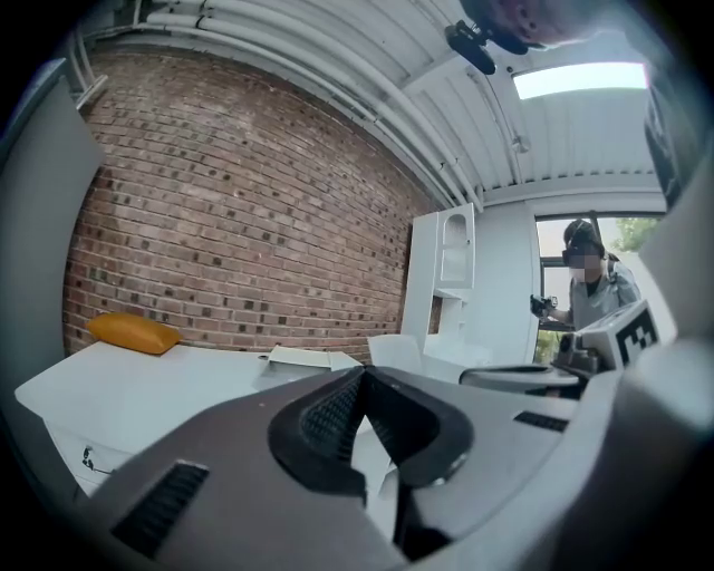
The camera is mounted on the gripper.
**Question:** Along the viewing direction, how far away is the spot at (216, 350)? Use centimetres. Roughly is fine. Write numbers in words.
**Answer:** sixty-one centimetres

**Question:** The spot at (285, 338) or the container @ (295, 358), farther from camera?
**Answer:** the spot at (285, 338)

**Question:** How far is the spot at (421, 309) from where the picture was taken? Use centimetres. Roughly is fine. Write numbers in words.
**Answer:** one hundred twenty-five centimetres

